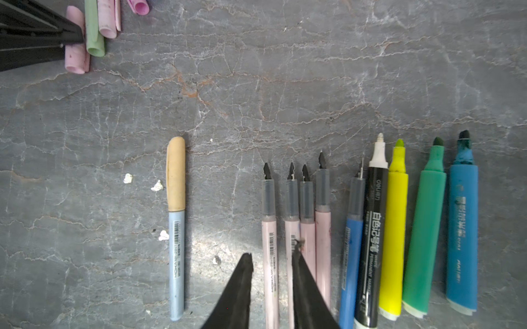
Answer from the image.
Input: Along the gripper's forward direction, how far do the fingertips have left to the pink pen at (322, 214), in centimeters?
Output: 4.8 cm
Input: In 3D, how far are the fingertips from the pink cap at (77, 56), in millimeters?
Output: 241 mm
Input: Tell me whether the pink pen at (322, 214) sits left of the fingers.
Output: No
